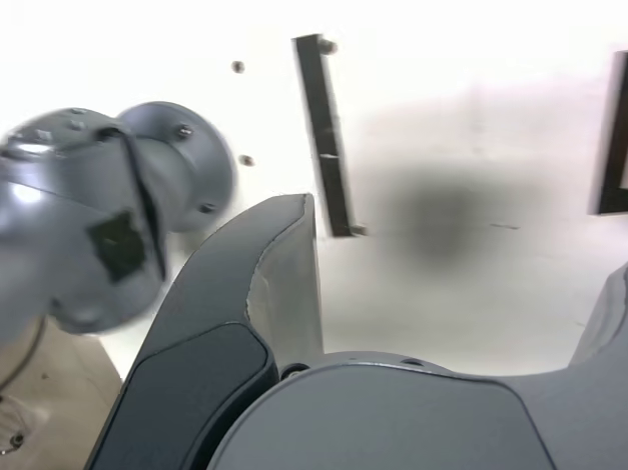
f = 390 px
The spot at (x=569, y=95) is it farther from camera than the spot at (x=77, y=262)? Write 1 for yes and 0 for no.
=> 1
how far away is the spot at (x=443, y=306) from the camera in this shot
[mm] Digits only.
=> 336
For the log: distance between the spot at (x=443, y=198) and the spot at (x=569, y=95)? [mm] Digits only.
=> 99
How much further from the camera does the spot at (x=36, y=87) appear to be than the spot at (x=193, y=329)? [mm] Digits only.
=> 220
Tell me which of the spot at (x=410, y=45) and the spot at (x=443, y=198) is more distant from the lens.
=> spot at (x=443, y=198)
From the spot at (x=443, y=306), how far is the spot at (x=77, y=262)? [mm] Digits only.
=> 274
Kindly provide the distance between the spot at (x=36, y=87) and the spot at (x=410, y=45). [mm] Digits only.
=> 279
